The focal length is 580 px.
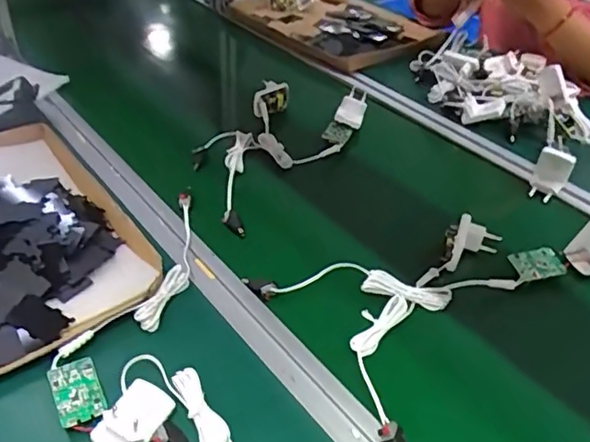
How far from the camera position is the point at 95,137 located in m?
0.81

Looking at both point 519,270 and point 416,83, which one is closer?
point 519,270

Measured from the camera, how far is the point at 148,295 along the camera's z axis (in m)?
0.54

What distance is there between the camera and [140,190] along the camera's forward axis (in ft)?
2.40

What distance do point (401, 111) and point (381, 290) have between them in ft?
1.32

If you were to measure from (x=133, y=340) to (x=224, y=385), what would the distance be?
0.09 metres

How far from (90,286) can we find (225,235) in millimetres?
159

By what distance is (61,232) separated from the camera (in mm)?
600

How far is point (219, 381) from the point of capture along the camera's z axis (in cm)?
49.2

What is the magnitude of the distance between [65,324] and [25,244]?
0.348 ft

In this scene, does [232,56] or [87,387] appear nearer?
[87,387]

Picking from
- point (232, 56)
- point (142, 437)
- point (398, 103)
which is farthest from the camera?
point (232, 56)

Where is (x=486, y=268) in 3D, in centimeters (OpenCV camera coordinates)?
(21.2, 5.3, 64.6)

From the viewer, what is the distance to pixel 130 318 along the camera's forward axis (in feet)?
1.75

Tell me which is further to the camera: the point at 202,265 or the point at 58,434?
the point at 202,265

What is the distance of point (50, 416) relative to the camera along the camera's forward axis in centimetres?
48.7

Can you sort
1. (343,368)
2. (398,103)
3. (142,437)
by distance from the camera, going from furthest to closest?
(398,103) → (343,368) → (142,437)

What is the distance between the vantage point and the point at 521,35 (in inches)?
44.34

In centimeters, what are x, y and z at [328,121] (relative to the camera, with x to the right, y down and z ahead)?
(4.8, -14.4, 84.1)

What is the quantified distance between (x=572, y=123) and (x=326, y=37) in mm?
458

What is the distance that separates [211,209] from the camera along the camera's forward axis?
0.68 metres

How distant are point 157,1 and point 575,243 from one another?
1362mm

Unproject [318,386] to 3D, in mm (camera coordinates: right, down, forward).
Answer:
(20, 142, 500)
